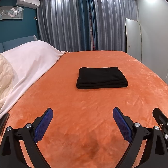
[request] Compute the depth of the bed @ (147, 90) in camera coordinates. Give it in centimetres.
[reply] Around 40.8 cm
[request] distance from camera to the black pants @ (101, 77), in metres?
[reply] Around 0.498 m
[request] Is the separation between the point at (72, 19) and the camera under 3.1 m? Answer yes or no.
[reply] Yes
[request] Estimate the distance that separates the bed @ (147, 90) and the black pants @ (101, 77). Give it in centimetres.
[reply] Around 33.3 cm
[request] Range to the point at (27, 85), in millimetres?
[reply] Around 530 mm
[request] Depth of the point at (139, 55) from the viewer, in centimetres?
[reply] Around 176.0 cm
